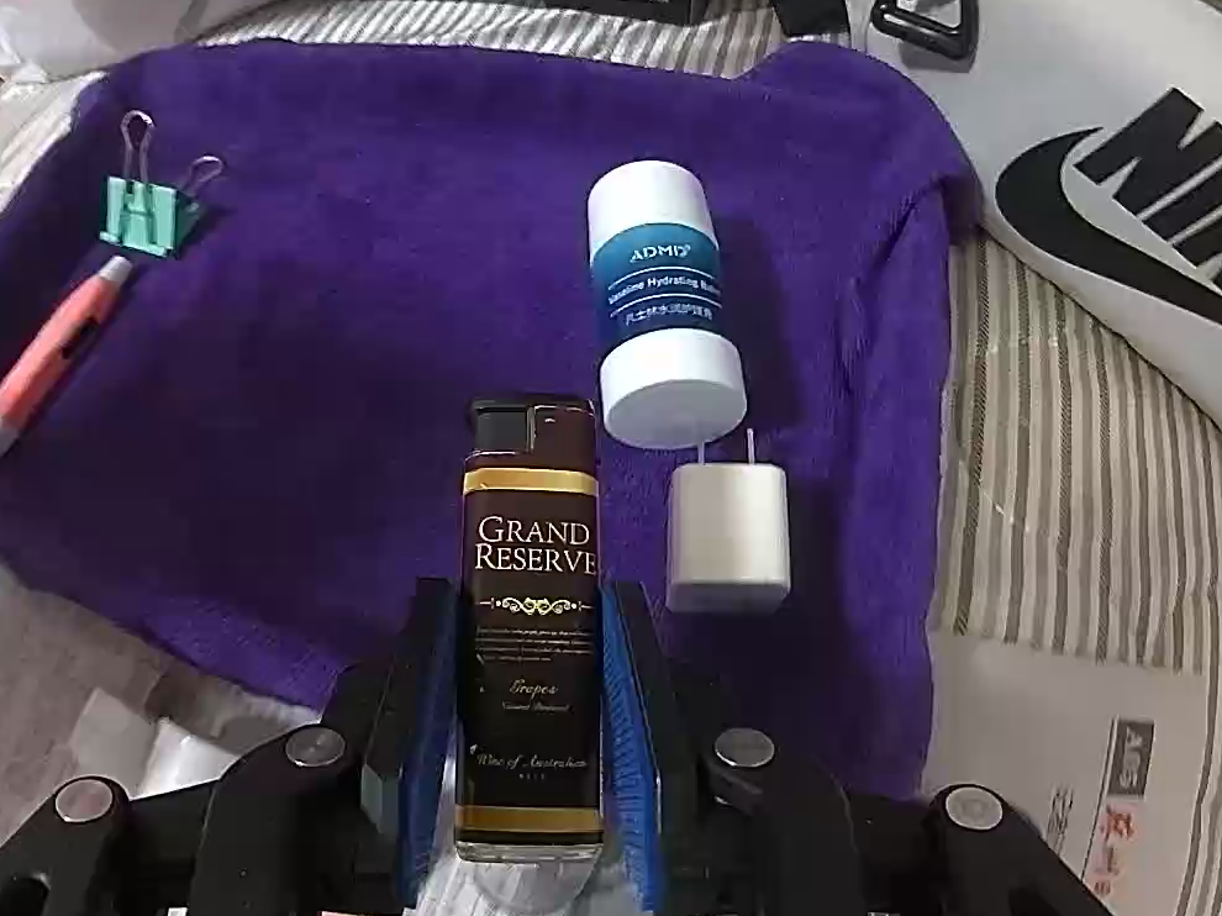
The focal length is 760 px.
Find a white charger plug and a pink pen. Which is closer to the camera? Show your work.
White charger plug: at (727, 538), depth: about 16.1 cm
Pink pen: at (52, 359), depth: about 23.3 cm
Depths: 16.1 < 23.3
Closer to the camera: white charger plug
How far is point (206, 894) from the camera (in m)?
0.052
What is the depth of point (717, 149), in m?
0.234
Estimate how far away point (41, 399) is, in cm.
23.5
